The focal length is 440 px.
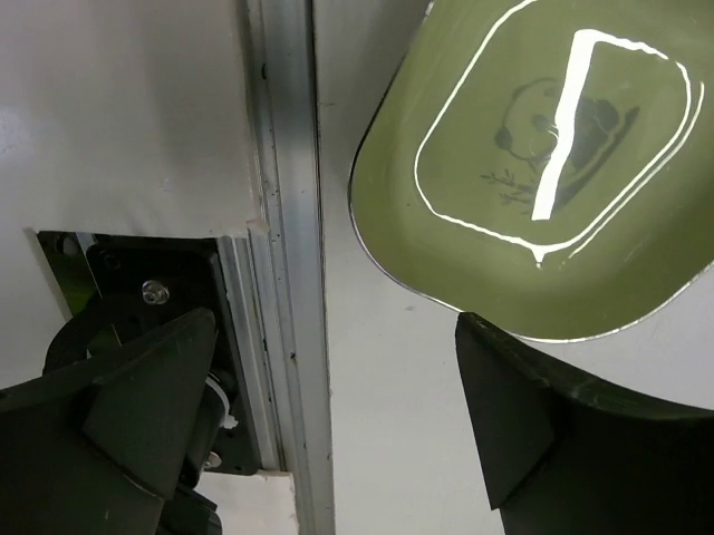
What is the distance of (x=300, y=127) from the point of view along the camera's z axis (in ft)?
0.63

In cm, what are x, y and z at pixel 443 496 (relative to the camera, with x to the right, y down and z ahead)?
(7.2, 17.2, 33.2)

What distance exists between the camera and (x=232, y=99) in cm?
18.2

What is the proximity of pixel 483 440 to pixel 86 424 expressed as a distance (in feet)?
0.31

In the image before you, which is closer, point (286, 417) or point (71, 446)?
point (71, 446)

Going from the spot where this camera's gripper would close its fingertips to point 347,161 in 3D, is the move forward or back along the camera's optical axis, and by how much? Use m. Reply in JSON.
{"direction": "forward", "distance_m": 0.046}

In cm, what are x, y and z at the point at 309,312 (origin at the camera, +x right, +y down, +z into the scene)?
(-2.2, 2.3, 24.9)

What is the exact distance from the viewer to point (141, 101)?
0.19 m

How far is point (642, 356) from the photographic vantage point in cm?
24.0

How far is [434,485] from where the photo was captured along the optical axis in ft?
1.07

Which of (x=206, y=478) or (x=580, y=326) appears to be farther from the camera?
(x=206, y=478)

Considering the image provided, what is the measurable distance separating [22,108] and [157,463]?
0.18m

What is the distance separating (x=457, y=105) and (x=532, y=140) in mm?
35

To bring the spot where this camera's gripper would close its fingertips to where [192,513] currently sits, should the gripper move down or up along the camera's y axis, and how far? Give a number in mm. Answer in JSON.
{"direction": "down", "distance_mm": 90}

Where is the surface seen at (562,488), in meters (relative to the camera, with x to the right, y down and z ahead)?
(0.036, 0.037, 0.073)

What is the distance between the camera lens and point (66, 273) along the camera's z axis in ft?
0.81

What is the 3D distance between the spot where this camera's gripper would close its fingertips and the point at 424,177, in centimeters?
8.5

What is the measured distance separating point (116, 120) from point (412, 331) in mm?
180

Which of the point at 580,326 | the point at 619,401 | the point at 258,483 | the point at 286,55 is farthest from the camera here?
the point at 258,483

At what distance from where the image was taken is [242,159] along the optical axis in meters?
0.20

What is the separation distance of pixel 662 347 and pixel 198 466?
0.26m

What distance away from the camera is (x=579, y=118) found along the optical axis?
0.577ft

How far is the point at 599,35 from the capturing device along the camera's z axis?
0.16 meters

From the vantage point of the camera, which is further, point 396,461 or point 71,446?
point 396,461

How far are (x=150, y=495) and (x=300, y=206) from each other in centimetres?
14.0

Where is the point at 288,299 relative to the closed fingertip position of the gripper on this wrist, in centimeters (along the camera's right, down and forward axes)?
(-2.8, -0.1, 9.5)

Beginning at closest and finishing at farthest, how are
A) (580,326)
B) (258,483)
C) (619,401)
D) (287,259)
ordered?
(619,401), (580,326), (287,259), (258,483)
